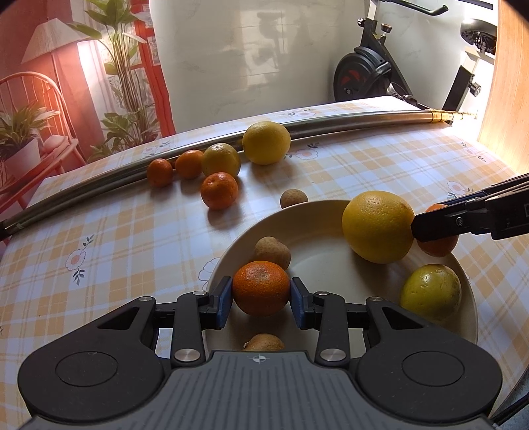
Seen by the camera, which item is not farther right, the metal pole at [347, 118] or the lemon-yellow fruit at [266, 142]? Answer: the lemon-yellow fruit
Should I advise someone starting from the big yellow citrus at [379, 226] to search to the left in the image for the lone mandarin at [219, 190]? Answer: yes
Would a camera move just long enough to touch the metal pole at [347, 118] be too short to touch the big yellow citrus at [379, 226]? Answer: no
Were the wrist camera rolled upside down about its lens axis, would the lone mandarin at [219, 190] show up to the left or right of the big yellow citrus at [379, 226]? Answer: right
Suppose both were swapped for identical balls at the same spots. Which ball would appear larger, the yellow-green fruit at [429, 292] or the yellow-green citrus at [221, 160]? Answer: the yellow-green fruit
